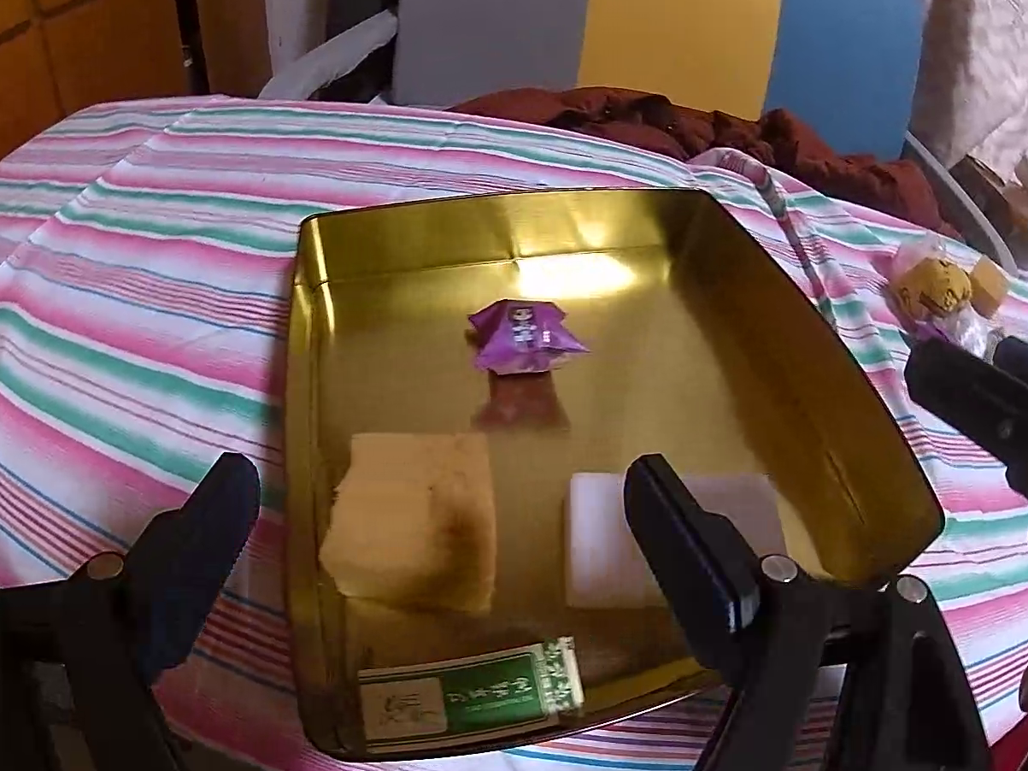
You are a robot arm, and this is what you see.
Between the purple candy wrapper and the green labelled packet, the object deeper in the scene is the purple candy wrapper.
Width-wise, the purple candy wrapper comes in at 47 millimetres.
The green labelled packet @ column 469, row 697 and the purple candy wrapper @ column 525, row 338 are 164 millimetres apart.
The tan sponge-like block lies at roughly 172 millimetres from the camera.
